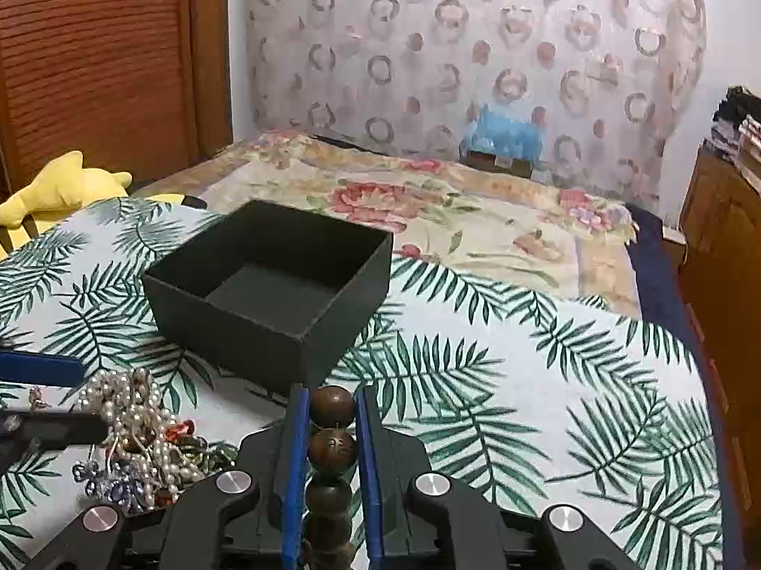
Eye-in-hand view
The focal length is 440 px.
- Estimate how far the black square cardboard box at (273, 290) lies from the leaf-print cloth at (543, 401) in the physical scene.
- 22 cm
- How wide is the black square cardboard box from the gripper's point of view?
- 15 cm
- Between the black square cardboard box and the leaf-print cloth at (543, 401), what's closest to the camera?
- the leaf-print cloth
